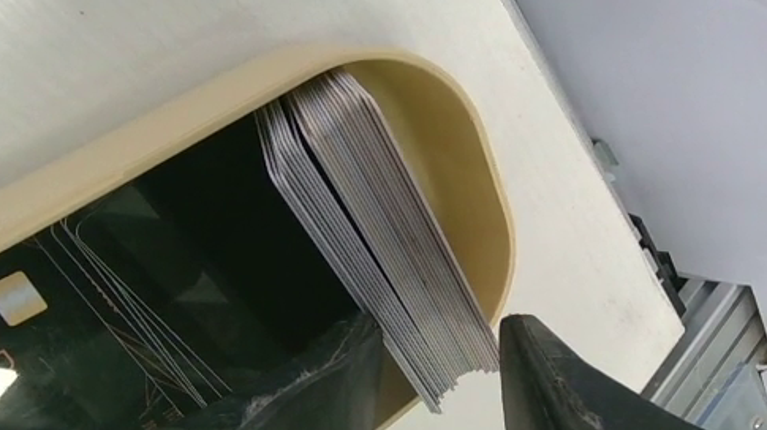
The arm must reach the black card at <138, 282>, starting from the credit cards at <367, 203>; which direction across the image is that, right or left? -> Left.
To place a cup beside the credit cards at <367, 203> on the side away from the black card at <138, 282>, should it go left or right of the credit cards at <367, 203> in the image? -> Right.
